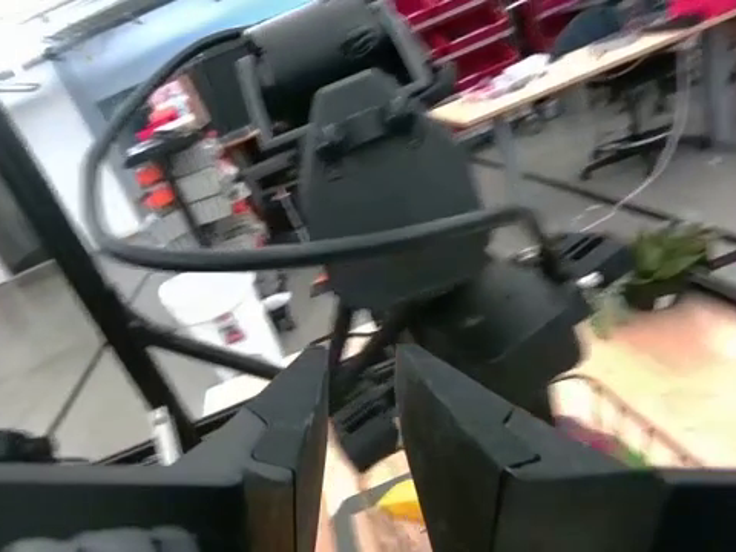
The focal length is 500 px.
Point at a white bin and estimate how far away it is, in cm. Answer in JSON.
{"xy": [209, 299], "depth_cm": 231.9}
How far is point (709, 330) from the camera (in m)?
0.575
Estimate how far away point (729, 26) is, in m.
2.530
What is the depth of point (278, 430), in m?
0.067
